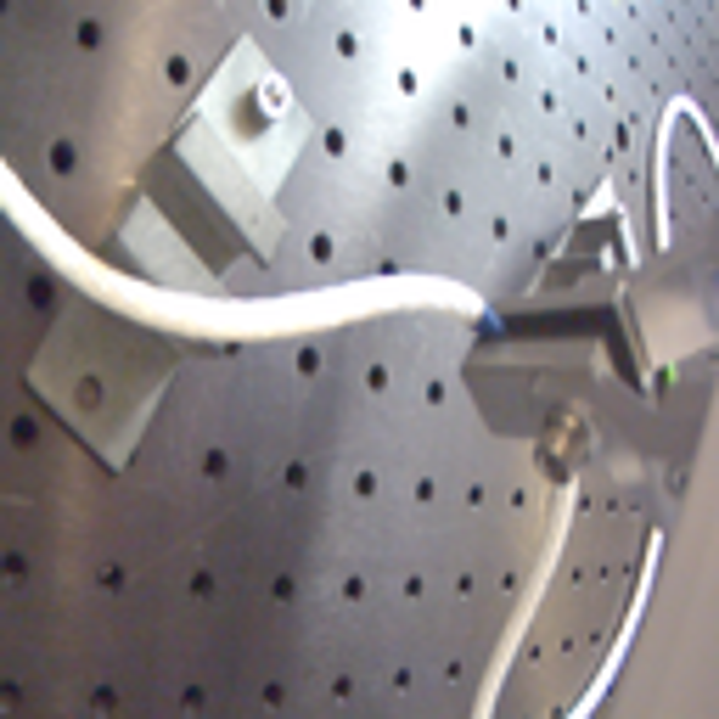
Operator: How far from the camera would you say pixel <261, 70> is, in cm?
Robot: ~15.2 centimeters
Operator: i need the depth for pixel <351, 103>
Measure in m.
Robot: ~0.174 meters
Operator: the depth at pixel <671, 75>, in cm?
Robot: ~30.7 centimeters
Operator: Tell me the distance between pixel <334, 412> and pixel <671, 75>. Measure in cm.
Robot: ~27.4 centimeters
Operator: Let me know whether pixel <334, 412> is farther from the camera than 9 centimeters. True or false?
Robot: True
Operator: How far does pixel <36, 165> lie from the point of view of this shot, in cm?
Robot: ~12.2 centimeters
